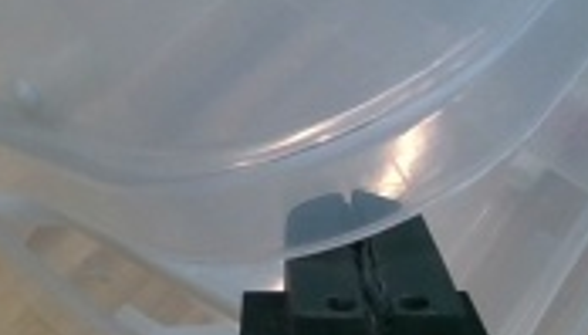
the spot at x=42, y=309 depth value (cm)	27.3
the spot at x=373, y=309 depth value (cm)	8.4
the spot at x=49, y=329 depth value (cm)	26.9
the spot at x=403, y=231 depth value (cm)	10.1
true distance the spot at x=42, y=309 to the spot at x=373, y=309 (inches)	8.6
